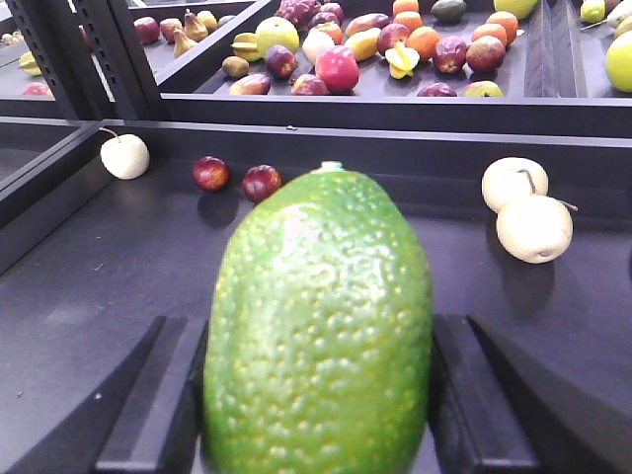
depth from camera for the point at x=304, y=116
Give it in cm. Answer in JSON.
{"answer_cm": 91.6}
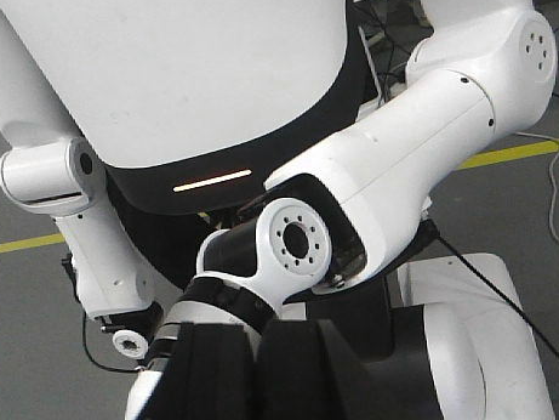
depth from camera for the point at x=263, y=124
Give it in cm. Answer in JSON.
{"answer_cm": 48.7}
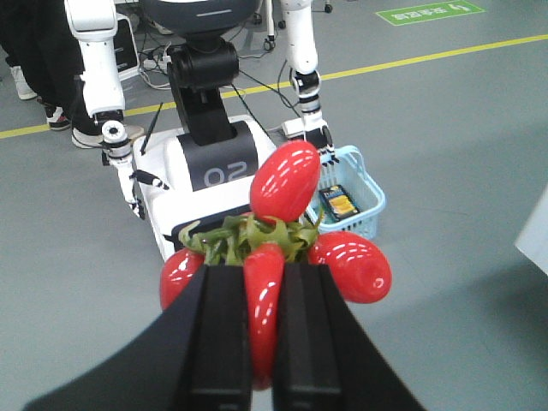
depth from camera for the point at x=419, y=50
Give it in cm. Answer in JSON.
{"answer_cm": 263.9}
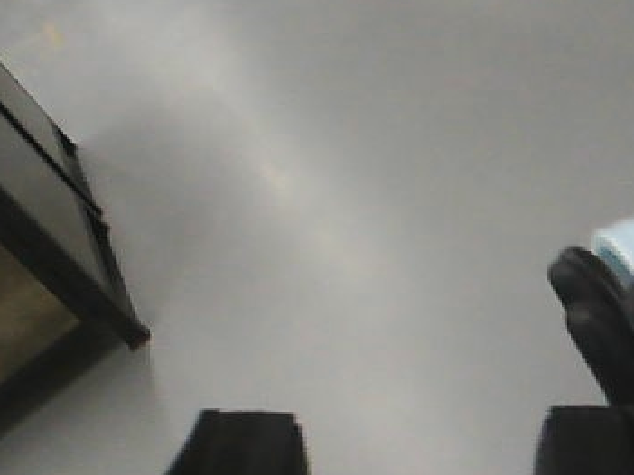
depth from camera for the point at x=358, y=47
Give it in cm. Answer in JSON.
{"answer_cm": 265.3}
